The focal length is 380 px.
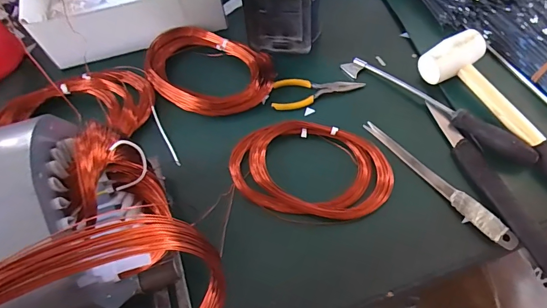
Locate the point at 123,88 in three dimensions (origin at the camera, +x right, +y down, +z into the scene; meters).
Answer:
(-0.189, -0.083, 0.509)

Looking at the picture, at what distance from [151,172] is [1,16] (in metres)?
0.48

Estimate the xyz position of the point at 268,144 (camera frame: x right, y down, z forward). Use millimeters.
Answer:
(-4, -11, 459)

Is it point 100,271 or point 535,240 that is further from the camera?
point 535,240

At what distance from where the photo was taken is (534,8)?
0.51 m

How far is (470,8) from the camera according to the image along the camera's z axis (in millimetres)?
527

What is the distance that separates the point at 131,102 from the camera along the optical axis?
0.50 m

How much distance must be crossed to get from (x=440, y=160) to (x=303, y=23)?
0.796 feet

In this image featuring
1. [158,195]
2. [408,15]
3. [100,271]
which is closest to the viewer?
[100,271]

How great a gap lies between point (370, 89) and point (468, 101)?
5.08 inches

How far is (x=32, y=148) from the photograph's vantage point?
252 mm

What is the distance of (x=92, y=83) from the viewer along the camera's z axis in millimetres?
514

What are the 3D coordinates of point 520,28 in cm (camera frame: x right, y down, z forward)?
(34.0, -17.3, 49.5)

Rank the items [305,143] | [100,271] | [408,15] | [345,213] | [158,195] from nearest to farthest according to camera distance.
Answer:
1. [100,271]
2. [158,195]
3. [345,213]
4. [305,143]
5. [408,15]

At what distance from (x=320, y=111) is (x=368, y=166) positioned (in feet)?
0.34

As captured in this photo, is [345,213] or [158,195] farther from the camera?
[345,213]

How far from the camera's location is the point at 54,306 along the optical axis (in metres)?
0.27

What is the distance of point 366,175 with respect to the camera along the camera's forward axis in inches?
16.91

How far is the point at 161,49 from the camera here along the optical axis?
53.6 cm

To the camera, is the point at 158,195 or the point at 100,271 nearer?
the point at 100,271

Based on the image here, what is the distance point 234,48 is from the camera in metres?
0.55

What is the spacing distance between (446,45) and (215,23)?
12.72 inches

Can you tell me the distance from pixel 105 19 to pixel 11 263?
1.536ft
